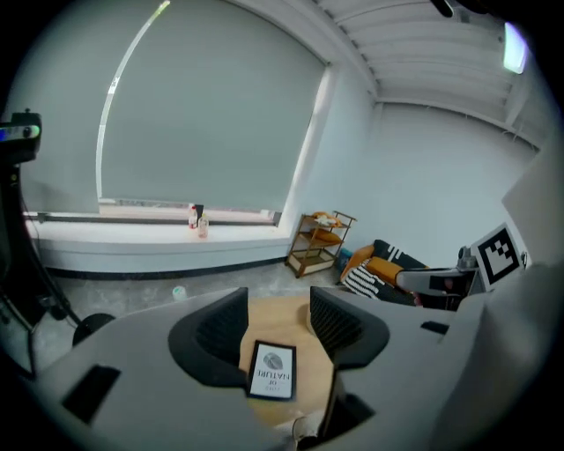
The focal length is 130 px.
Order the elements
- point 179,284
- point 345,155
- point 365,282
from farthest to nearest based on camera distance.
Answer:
point 345,155
point 365,282
point 179,284

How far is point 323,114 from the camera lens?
4.269 feet

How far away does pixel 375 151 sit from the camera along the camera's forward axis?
1.895 metres

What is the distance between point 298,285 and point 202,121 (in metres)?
1.997

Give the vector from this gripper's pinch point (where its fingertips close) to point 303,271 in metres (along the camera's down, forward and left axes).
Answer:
(0.587, 1.583, -0.267)

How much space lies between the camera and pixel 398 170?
1.683 meters

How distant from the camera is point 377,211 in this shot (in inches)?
78.43

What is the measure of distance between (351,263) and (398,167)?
1753 millimetres

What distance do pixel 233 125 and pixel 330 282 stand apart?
2.265 m

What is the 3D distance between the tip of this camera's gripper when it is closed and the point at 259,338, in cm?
59.1

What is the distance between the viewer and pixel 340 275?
6.850 ft

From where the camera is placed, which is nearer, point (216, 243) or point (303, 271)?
point (216, 243)

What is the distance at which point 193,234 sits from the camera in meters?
1.122

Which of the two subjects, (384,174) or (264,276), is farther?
(384,174)

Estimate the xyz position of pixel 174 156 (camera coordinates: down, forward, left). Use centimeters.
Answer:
(-55.2, 84.5, 89.1)

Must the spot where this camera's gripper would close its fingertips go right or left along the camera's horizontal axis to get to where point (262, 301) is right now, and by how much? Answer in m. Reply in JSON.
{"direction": "left", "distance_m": 0.122}

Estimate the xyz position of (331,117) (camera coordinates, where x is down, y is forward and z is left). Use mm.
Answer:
(-1285, 1311, -593)

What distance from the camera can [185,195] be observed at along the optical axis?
3.401ft

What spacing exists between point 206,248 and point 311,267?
1344mm

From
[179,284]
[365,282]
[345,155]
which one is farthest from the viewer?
[345,155]

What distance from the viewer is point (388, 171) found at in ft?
5.916

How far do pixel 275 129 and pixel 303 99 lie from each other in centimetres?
56.6

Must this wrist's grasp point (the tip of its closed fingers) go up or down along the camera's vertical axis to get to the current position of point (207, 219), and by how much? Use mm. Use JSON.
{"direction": "up", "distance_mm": 87}

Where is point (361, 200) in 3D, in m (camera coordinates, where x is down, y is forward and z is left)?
(-0.414, 2.168, -1.413)

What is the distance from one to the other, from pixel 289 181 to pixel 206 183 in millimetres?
968

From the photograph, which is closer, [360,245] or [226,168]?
[226,168]

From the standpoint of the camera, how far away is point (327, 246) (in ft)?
5.794
